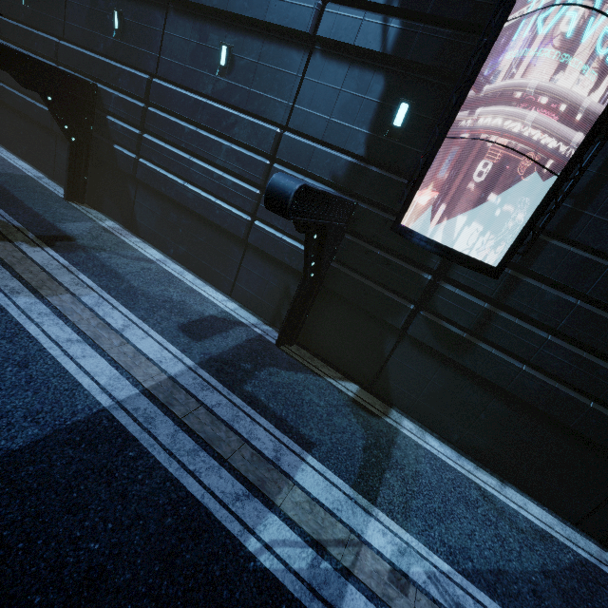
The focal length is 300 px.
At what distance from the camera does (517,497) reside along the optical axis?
7930 millimetres

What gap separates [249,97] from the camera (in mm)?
9617

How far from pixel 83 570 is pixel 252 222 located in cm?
904

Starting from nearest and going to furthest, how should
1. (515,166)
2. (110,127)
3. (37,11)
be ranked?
(515,166) < (110,127) < (37,11)

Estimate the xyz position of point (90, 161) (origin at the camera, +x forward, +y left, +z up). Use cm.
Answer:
(1367, 959, 643)

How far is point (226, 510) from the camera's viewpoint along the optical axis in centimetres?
492

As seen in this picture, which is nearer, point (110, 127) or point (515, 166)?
point (515, 166)

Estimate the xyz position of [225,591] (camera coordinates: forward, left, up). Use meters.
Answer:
(4.05, 1.04, -3.83)

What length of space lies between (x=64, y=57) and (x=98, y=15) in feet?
8.21

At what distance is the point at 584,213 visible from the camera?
259 inches

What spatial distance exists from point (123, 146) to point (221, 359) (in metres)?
10.5

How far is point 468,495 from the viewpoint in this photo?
24.0ft

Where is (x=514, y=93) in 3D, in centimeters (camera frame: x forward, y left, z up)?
(662, -459, 459)

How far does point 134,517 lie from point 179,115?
11.8m

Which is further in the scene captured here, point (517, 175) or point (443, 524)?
point (517, 175)

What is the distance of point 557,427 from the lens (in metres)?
7.54

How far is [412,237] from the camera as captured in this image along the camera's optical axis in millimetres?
7012

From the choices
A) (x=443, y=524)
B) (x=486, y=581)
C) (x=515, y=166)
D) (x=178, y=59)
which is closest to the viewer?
(x=486, y=581)

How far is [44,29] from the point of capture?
13.4m

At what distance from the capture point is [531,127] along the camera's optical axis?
6.88 metres

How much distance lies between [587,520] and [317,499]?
730 centimetres

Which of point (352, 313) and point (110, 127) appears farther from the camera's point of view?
point (110, 127)

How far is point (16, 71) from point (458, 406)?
17714 mm
